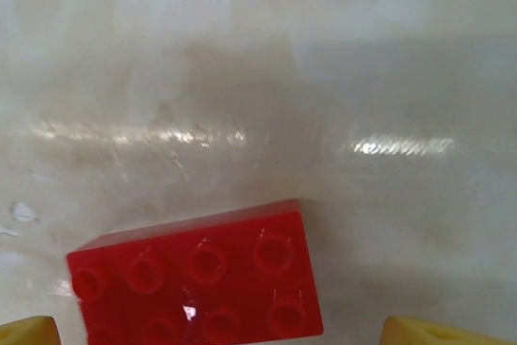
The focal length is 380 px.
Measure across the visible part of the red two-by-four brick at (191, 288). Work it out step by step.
True size ≈ 6.1 cm
Edge pixels: (81, 310), (310, 266)
Size in the image = √((310 - 81)² + (310 - 266)²) = 233 px
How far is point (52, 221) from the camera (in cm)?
12.0
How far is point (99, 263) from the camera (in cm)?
9.8
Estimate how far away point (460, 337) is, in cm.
7.6
